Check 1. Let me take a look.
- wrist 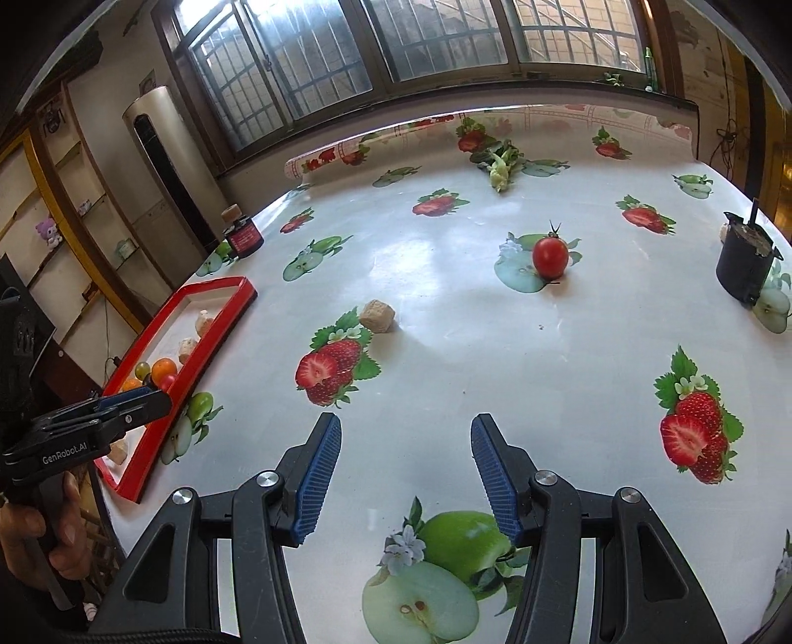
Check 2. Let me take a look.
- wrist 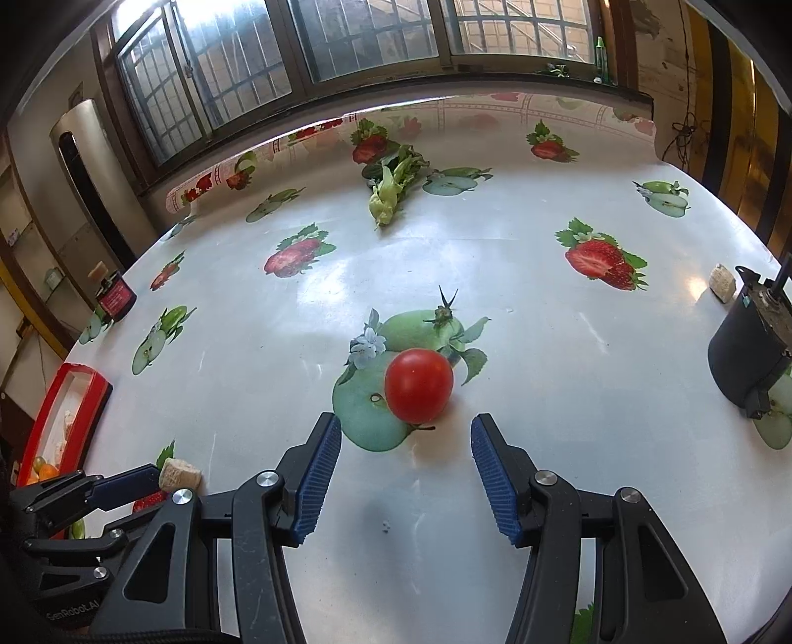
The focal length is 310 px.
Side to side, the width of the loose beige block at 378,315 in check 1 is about 25 millimeters.
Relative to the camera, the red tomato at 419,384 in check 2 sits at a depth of 129 millimeters.
